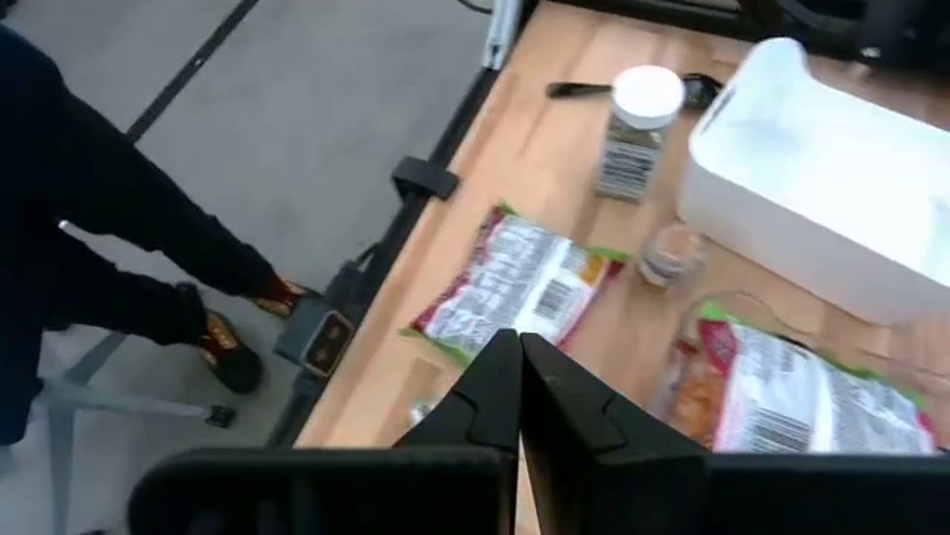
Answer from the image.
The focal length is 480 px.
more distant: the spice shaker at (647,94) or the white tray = the white tray
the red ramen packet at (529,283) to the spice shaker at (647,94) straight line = 5.8in
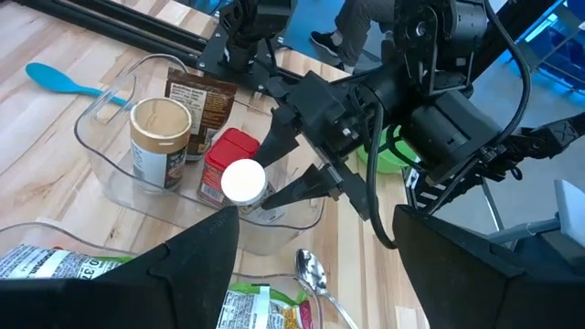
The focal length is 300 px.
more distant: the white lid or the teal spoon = the teal spoon
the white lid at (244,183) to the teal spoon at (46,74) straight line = 13.5in
